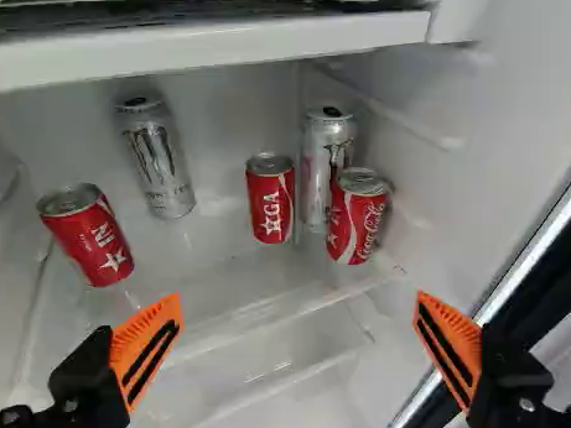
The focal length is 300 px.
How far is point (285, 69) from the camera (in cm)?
41.8
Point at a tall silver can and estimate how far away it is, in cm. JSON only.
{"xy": [157, 161], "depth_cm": 35.5}
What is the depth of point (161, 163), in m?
0.36
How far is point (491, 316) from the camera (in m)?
0.27
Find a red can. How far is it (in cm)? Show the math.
Location: (89, 240)
Opposite edges: (63, 188), (111, 284)
Span in the image = √((111 - 63)² + (284 - 188)²) = 107 px
Actual span ≈ 10.8 cm
Depth = focal length × actual span / span in the image = 300 × 10.8 / 107 = 30.3 cm
